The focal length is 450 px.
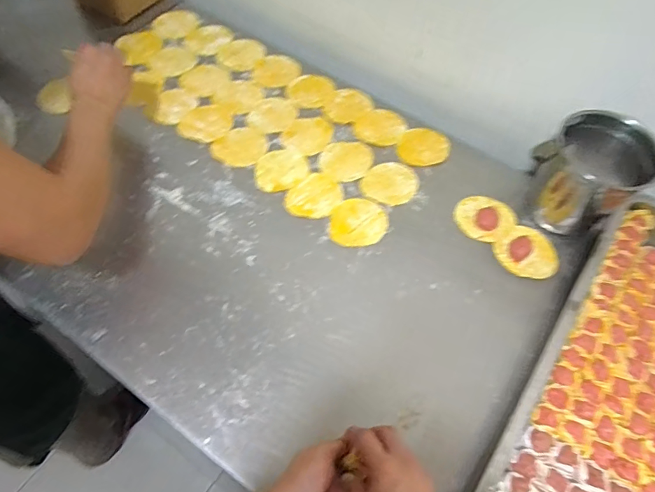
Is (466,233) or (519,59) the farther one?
(519,59)

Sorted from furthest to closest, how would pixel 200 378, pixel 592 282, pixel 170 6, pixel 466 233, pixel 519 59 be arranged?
pixel 170 6 → pixel 519 59 → pixel 466 233 → pixel 592 282 → pixel 200 378

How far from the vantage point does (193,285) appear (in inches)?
22.84

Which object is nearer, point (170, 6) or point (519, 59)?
point (519, 59)

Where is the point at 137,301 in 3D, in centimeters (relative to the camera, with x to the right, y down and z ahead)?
(-24.3, 7.2, 56.8)

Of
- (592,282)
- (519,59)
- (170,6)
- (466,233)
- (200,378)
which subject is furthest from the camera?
(170,6)

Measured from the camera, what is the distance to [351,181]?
68.2cm

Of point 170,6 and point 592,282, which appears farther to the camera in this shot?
point 170,6

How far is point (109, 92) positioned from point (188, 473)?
0.903 metres

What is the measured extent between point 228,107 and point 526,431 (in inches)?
24.66

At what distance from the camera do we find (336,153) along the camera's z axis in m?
0.706

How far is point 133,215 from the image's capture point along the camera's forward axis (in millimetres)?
624

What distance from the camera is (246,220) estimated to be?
0.635 metres

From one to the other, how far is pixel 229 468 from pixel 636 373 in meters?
0.480

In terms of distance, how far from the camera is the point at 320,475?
1.300 feet

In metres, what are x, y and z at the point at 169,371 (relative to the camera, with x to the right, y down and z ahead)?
(-0.187, 0.149, 0.524)

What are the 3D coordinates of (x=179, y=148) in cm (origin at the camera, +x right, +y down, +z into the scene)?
(-22.8, -15.0, 68.6)

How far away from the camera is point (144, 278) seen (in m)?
0.586

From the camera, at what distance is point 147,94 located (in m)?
0.727

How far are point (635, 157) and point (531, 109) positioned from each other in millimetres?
193

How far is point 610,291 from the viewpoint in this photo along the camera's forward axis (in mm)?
578

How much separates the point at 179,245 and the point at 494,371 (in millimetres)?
441

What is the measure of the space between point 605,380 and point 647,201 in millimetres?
293
